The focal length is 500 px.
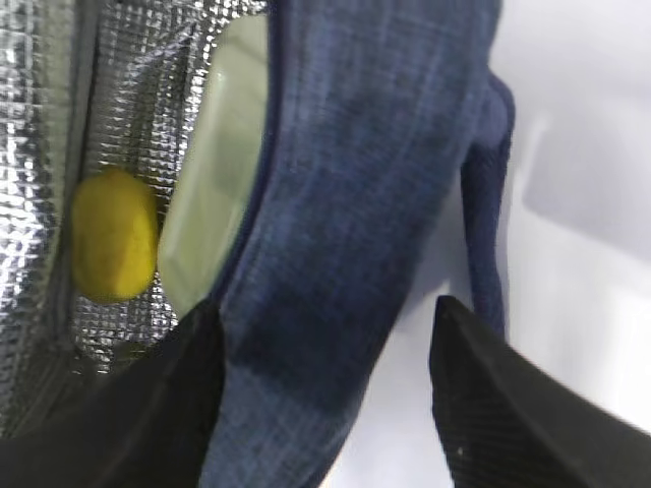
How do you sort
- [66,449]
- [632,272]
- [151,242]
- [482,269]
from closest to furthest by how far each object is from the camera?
[66,449], [632,272], [482,269], [151,242]

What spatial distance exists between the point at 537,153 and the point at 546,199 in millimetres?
16

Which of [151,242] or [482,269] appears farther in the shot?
[151,242]

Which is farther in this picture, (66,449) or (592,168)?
(592,168)

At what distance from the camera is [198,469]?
0.101 meters

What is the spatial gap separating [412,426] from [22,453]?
0.170 metres

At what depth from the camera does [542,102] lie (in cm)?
16.7

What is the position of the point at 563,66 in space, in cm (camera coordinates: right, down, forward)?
(7.6, -5.1, 16.2)

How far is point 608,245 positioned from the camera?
14.9 centimetres

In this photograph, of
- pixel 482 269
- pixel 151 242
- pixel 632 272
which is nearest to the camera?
pixel 632 272

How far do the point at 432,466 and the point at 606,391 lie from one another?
3.07 inches

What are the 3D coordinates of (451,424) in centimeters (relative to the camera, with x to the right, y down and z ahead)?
(2.5, 4.1, 10.3)

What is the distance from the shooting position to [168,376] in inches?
3.26

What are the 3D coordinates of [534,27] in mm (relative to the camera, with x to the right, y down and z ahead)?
(70, -67, 170)

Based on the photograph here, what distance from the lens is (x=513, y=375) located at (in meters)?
0.084

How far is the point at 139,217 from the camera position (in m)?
0.261

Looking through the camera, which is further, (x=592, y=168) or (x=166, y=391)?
(x=592, y=168)

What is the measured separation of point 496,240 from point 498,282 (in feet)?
0.048

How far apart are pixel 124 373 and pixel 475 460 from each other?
0.062 m

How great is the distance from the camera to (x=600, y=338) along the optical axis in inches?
5.91

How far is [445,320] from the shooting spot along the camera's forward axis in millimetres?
106

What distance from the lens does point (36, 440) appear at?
6.5cm
